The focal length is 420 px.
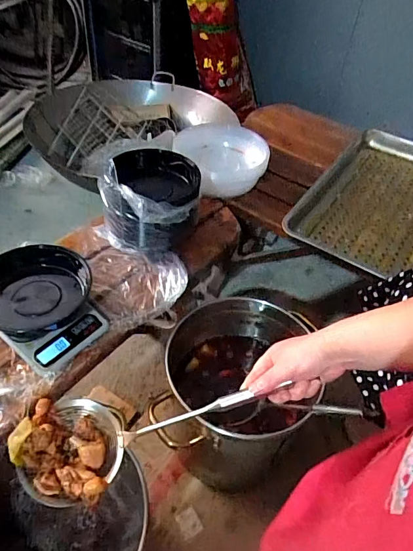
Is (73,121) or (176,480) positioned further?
(73,121)

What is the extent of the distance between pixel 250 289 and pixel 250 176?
46.8cm

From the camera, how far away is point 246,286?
57.05 inches

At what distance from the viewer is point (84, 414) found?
2.038ft

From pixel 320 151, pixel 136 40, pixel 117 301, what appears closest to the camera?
pixel 117 301

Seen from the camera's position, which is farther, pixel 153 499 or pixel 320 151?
pixel 320 151

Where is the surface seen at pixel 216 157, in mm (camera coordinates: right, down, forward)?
(28, -344, 1224)

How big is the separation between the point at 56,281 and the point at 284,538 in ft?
1.907

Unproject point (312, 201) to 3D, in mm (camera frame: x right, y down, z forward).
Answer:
(272, -191, 1075)

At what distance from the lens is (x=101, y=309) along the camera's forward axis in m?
0.813

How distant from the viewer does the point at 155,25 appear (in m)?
2.032

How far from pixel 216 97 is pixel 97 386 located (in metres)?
1.449

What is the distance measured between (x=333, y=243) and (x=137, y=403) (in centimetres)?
66.1

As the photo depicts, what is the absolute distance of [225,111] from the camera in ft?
6.344

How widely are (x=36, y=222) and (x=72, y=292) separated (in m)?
1.015

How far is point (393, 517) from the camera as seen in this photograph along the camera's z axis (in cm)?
25.5

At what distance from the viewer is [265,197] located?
1.146m

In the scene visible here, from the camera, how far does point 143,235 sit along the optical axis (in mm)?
892

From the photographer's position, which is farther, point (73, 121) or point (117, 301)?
point (73, 121)

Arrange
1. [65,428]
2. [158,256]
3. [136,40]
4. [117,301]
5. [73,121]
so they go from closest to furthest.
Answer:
[65,428] < [117,301] < [158,256] < [73,121] < [136,40]

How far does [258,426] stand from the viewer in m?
0.886

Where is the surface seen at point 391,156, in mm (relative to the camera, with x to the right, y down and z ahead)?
(578, -372, 1311)

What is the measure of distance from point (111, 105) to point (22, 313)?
1.216m
